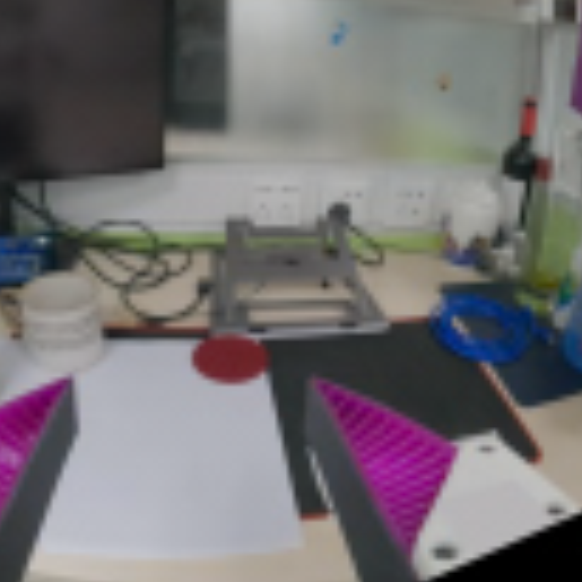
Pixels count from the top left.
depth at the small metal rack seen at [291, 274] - 68.2 centimeters.
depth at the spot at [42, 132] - 57.0 centimeters.
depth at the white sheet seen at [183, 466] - 42.5 centimeters.
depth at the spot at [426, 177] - 79.5 centimeters.
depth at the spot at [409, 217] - 82.6 centimeters.
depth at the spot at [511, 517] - 8.5 centimeters.
